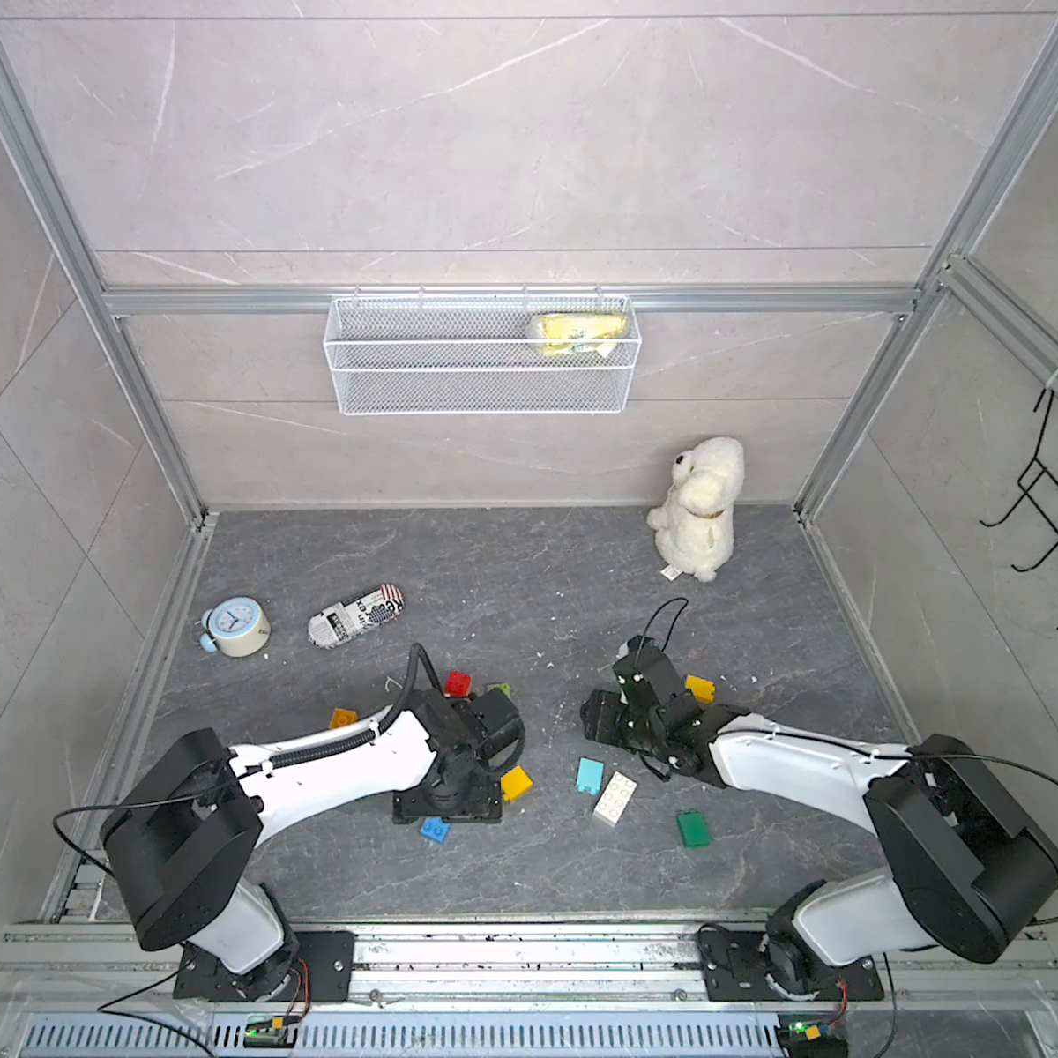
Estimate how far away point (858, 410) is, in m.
1.080
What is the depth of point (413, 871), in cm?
82.1
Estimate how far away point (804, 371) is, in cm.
105.4
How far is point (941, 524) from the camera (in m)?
0.940
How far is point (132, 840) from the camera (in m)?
0.456
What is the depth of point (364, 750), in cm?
53.7
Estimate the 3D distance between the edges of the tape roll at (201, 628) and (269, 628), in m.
0.104
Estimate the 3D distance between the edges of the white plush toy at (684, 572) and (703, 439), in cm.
22.6
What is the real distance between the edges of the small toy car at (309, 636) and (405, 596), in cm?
16.5
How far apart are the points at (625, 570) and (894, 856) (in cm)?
70.0
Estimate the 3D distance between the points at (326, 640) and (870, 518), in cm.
94.7
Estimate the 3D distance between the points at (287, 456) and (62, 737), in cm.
56.9
